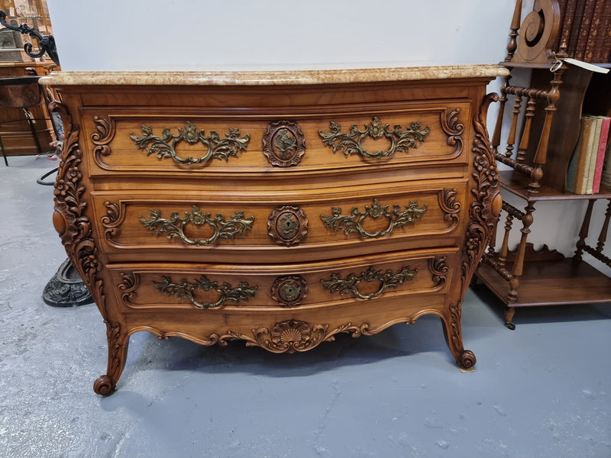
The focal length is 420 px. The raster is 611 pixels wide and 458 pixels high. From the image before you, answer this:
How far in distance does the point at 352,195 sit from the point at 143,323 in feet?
2.69

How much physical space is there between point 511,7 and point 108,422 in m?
2.21

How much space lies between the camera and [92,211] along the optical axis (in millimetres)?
1235

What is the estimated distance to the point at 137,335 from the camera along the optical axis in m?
1.84

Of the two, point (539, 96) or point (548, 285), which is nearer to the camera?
point (539, 96)

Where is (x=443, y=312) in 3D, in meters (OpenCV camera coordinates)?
(0.50, 0.30, 1.52)

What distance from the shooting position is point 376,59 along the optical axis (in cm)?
174

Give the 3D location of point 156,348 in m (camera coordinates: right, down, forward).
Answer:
(-0.62, 0.49, 1.75)

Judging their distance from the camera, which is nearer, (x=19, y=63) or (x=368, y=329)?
(x=368, y=329)

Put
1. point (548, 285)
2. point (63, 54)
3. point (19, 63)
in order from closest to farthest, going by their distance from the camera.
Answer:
1. point (63, 54)
2. point (548, 285)
3. point (19, 63)

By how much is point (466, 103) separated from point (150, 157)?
3.05 feet

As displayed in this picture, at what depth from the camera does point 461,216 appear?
134 cm

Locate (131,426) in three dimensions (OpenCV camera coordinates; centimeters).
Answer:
(-57, 64, 138)

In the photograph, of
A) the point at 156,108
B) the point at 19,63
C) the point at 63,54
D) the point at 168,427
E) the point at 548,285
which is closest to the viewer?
the point at 156,108

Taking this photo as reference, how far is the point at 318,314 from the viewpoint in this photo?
1421 millimetres

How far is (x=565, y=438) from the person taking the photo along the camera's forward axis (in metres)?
1.31

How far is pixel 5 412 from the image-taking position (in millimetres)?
1432

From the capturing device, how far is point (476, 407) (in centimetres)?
143

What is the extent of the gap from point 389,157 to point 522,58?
0.91 metres

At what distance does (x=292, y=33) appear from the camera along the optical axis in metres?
1.67

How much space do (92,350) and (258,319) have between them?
0.81 meters

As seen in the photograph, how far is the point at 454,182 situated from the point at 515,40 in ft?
3.06

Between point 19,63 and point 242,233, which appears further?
point 19,63
